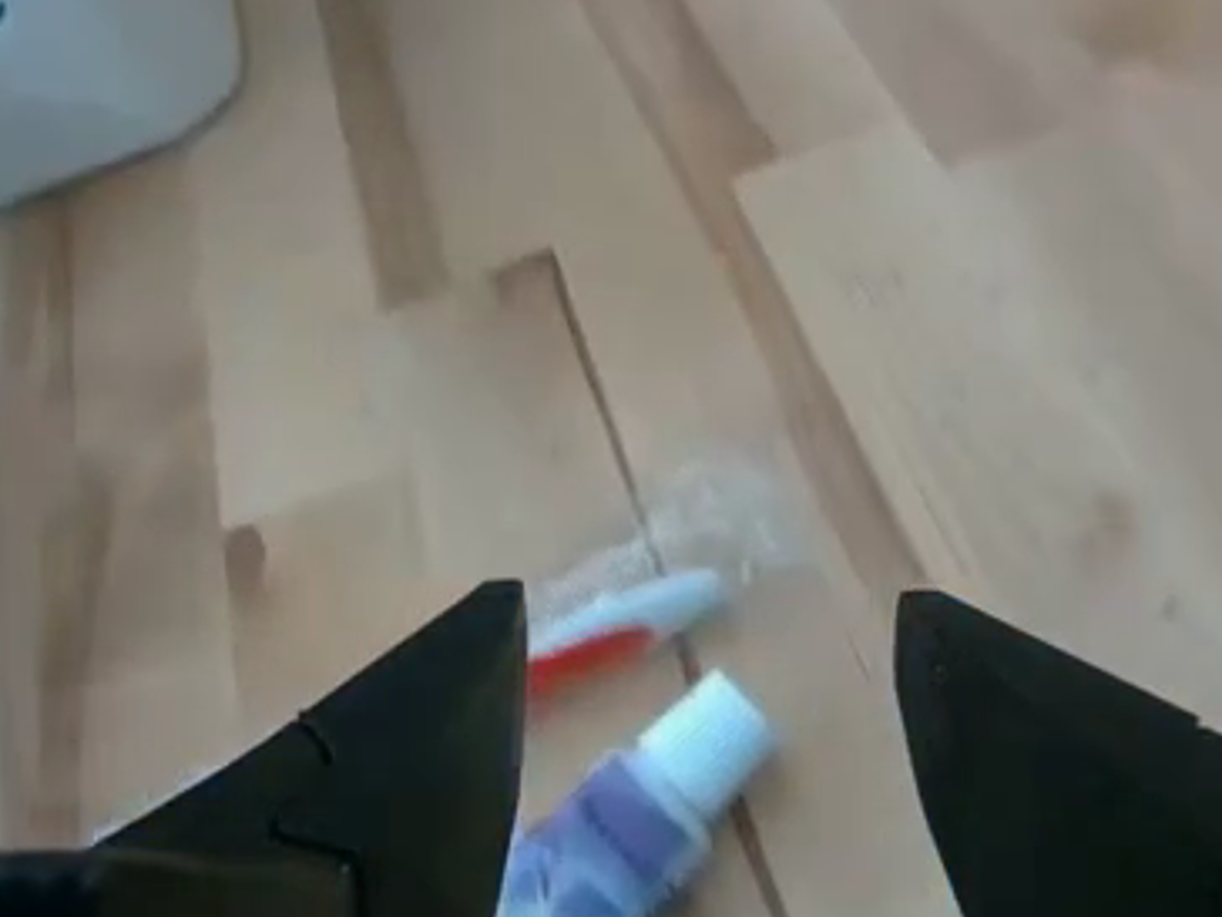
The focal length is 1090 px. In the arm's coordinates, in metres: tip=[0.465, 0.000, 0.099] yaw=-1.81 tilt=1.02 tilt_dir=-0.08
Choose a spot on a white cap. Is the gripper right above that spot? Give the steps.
White cap: pixel (706, 740)
Spot straight below the gripper: (808, 861)
Gap right in the image ≈ -0.012 m
Gap up in the image ≈ 0.015 m
Image right, in the arm's axes = (cos(yaw), sin(yaw)) = (cos(-1.81), sin(-1.81)) = (-0.237, -0.972)
Image up, in the arm's axes = (-sin(yaw), cos(yaw)) = (0.972, -0.237)
Move = gap right * image right + gap up * image up = -0.012 * (-0.237, -0.972) + 0.015 * (0.972, -0.237) = (0.017, 0.008) m
New position = tip + move = (0.465, 0.000) + (0.017, 0.008) = (0.482, 0.008) m
Length of the move = sqrt(0.017^2 + 0.008^2) = 0.019 m
Lined up (within 0.02 m)? 0.019 < 0.02, so yes
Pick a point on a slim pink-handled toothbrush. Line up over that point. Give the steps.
Slim pink-handled toothbrush: pixel (612, 609)
Spot straight below the gripper: (808, 861)
Gap right in the image ≈ -0.029 m
Gap up in the image ≈ 0.043 m
Image right, in the arm's axes = (cos(yaw), sin(yaw)) = (cos(-1.81), sin(-1.81)) = (-0.237, -0.972)
Image up, in the arm's axes = (-sin(yaw), cos(yaw)) = (0.972, -0.237)
Move = gap right * image right + gap up * image up = -0.029 * (-0.237, -0.972) + 0.043 * (0.972, -0.237) = (0.049, 0.018) m
New position = tip + move = (0.465, 0.000) + (0.049, 0.018) = (0.514, 0.018) m
Length of the move = sqrt(0.049^2 + 0.018^2) = 0.052 m
Lined up before the move (within 0.02 m)? 0.052 >= 0.02, so no
